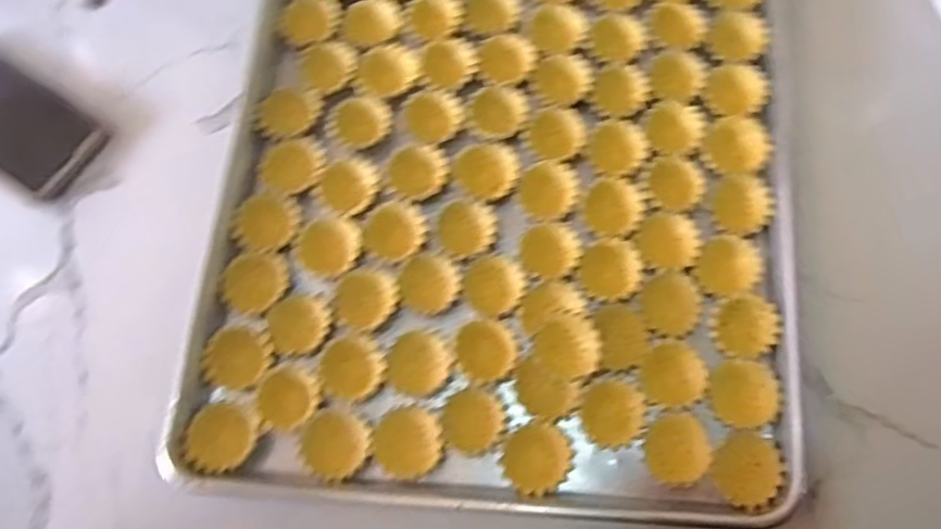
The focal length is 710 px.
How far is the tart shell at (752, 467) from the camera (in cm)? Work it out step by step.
Endpoints: (748, 431), (748, 513)
True span ≈ 5.2 cm
Apparent span = 513 − 431 = 82 px
Depth = focal length × true span ÷ apparent span = 710 × 5.2 ÷ 82 = 45.0 cm
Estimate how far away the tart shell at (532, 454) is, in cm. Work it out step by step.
Endpoints: (535, 419), (535, 498)
True span ≈ 5.0 cm
Apparent span = 498 − 419 = 79 px
Depth = focal length × true span ÷ apparent span = 710 × 5.0 ÷ 79 = 44.9 cm
